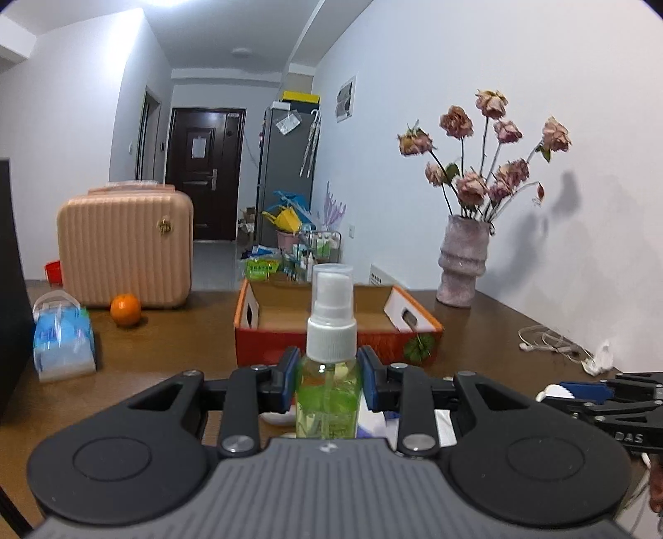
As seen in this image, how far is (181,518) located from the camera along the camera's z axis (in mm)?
33

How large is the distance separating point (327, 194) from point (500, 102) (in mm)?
2217

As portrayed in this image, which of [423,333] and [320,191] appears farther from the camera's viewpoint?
[320,191]

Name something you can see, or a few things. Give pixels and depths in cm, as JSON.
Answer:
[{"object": "green spray bottle", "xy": [330, 373], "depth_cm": 11.7}]

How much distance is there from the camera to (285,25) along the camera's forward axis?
242.5cm

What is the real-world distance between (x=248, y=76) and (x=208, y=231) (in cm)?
249.4

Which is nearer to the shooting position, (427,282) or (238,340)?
(238,340)

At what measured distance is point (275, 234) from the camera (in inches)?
124.82

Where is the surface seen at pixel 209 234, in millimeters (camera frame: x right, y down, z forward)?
(-1903, -663, 4615)

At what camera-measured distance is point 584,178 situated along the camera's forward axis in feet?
1.86

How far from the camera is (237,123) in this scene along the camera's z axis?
166.19 inches

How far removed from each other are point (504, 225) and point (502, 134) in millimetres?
406

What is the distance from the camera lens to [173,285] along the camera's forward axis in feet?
1.87

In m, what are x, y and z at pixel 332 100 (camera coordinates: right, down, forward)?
(0.016, -1.636, 2.565)

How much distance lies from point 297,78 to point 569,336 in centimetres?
386.2

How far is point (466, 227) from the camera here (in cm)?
72.9

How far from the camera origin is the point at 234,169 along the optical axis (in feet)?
14.55

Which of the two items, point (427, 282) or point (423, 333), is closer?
point (423, 333)
